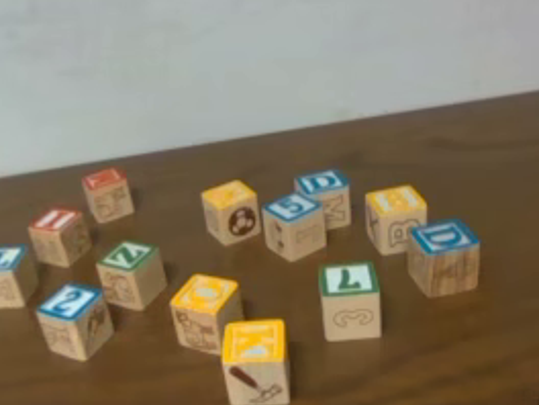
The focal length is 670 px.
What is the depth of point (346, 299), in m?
0.348
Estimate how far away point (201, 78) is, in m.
0.589
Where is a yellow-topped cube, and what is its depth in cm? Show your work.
Position in the image: (207, 301)
Opposite edges: (196, 349), (214, 278)
Apparent size = √((214 - 196)² + (349 - 278)²) = 73 px
Physical size ≈ 4.1 cm
Depth = focal length · physical size / apparent size = 670 · 4.1 / 73 = 37.6 cm
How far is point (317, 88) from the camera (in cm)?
59.3
